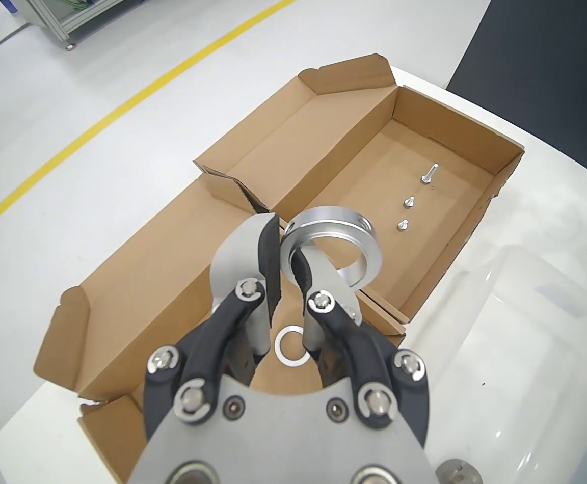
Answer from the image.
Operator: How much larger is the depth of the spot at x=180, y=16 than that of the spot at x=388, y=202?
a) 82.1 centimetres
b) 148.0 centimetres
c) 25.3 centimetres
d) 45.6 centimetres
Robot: b)
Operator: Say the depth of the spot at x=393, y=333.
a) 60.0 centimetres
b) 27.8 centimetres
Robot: b)
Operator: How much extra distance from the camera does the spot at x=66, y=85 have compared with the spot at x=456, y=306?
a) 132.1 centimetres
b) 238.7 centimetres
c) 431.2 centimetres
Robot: a)
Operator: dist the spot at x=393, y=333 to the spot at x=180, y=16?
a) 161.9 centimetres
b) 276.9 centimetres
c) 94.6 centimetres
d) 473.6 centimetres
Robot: b)
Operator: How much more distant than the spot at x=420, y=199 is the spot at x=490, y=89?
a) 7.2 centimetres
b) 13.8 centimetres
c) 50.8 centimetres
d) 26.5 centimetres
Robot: c)
